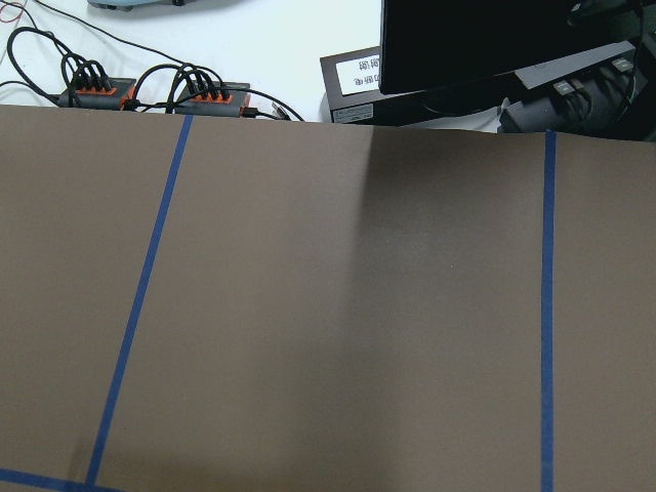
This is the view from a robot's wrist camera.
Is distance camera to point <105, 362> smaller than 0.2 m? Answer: no
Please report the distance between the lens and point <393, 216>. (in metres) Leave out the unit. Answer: 0.489
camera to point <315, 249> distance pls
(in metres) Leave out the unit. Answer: 0.486
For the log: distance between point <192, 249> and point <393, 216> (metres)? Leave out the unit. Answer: 0.214
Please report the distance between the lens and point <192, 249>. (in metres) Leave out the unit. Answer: 0.499
